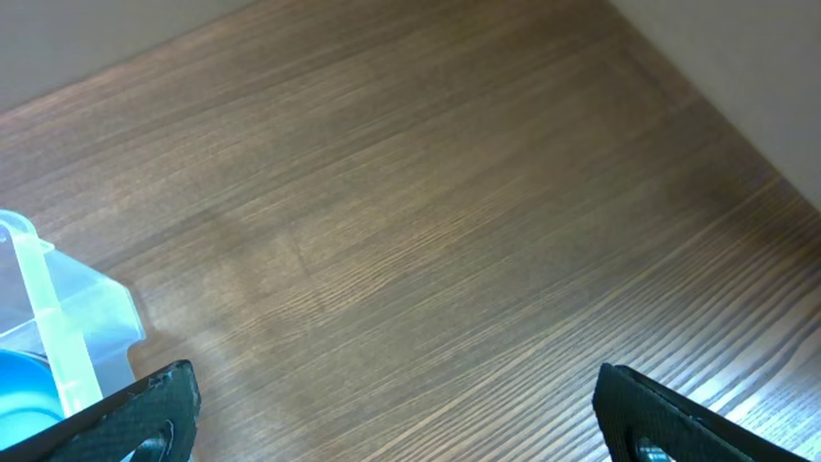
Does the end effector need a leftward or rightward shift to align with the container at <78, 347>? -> The answer is left.
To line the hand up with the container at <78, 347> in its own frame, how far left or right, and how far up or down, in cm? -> It's 20.8 centimetres left and 10.4 centimetres down.
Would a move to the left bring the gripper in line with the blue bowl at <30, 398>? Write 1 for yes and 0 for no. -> 1
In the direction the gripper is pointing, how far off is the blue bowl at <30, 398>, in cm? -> Close to 15.4 centimetres.
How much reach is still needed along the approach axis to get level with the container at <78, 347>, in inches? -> Around 5.2 inches to go.
